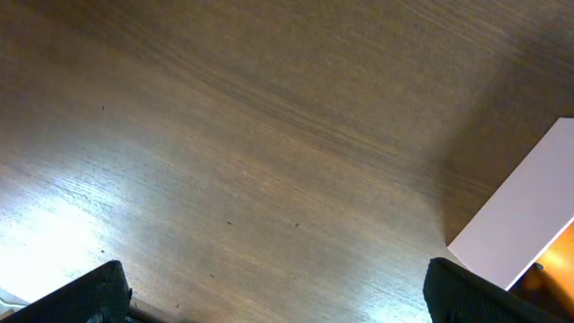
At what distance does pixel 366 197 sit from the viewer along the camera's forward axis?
14.72 inches

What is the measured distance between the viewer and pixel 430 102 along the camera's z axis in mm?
352

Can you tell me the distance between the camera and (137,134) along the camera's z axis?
0.379 m

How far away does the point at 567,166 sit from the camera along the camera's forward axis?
304mm

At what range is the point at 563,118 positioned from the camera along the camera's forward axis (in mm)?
344

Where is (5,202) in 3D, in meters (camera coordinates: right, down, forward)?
(-0.378, 0.056, 0.406)

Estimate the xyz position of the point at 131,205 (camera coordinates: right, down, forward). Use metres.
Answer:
(-0.199, 0.057, 0.395)

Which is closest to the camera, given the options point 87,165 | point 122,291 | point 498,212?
point 122,291

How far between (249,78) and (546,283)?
39.8 cm

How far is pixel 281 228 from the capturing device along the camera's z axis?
0.387 meters

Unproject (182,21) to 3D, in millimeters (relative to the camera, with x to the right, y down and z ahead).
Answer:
(-119, -159, 354)

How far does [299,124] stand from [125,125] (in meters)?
0.212

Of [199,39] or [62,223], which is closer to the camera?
[199,39]

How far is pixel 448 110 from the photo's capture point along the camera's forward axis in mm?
352

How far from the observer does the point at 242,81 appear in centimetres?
36.1

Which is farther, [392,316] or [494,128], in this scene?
[392,316]

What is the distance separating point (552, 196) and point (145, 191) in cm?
44.1

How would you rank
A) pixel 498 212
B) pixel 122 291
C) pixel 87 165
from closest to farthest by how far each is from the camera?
pixel 122 291
pixel 498 212
pixel 87 165

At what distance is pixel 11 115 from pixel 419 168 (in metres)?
0.506

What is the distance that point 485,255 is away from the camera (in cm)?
32.1

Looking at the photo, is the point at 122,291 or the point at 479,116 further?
the point at 479,116

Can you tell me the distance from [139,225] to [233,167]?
0.149m

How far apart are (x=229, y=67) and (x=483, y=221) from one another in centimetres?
33.7
